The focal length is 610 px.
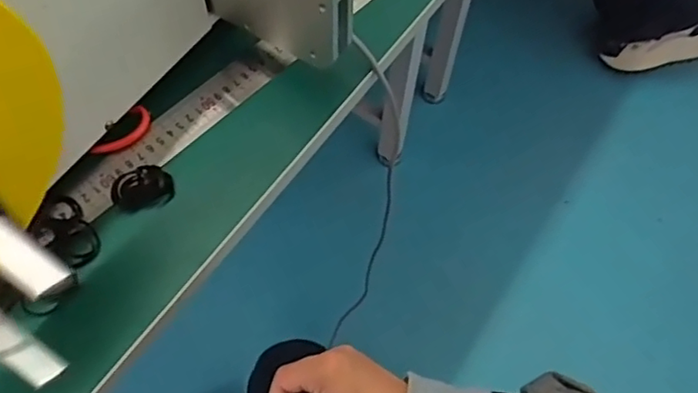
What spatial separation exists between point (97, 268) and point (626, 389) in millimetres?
1303

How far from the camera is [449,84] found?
139.4 centimetres

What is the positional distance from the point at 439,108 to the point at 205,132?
1014 mm

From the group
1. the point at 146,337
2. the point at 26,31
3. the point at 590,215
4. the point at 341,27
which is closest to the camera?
the point at 26,31

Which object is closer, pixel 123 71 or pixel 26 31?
pixel 26 31

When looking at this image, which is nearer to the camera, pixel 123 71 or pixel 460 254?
pixel 123 71

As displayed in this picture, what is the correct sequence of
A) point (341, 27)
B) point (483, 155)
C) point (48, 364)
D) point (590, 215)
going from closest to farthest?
1. point (48, 364)
2. point (341, 27)
3. point (590, 215)
4. point (483, 155)

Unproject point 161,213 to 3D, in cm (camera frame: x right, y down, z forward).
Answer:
(-13.8, 1.3, 44.6)

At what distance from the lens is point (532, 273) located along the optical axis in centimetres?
122.8

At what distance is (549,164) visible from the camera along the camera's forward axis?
1307mm

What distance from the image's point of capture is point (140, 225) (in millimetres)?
442

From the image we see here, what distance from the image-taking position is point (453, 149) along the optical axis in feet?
4.576

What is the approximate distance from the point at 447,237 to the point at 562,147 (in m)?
0.317

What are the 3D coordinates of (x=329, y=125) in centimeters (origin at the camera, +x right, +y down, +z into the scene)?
(-1.6, -5.7, 48.2)

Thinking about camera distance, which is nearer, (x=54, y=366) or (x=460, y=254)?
(x=54, y=366)

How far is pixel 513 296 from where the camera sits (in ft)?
4.211

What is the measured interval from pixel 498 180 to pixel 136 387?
833mm

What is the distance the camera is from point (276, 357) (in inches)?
27.43

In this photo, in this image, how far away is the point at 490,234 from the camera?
1.299 metres

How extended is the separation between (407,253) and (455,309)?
163mm

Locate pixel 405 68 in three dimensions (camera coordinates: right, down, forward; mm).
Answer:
(100, -225, 1070)

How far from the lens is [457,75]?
1.384 m

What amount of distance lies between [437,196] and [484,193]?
11.5cm
